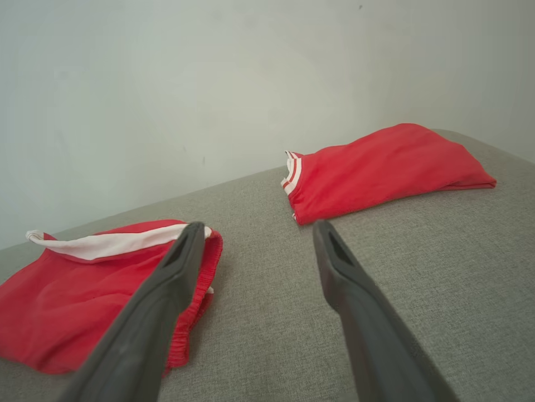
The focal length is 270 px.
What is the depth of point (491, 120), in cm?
49.5
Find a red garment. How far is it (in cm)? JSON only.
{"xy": [403, 162], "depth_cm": 25.7}
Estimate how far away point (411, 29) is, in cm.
43.7
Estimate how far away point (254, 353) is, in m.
0.17
